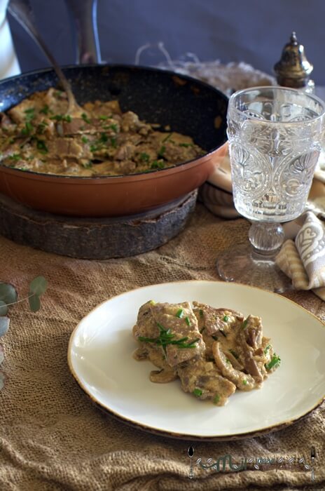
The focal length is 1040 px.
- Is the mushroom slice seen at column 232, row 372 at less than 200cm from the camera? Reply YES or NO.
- YES
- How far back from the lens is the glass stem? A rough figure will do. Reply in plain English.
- The glass stem is at a depth of 97cm.
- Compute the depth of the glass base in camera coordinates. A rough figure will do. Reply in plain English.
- The glass base is at a depth of 98cm.
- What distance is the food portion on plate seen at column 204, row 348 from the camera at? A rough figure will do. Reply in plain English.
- From the viewpoint of this photo, the food portion on plate seen at column 204, row 348 is 78cm away.
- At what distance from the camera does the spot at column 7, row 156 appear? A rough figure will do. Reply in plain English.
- The camera sees the spot at column 7, row 156 at a depth of 105cm.
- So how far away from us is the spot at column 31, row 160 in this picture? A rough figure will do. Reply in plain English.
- In camera coordinates, the spot at column 31, row 160 has a depth of 104cm.
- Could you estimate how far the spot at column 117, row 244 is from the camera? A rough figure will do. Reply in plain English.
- The z-distance from the camera to the spot at column 117, row 244 is 98cm.
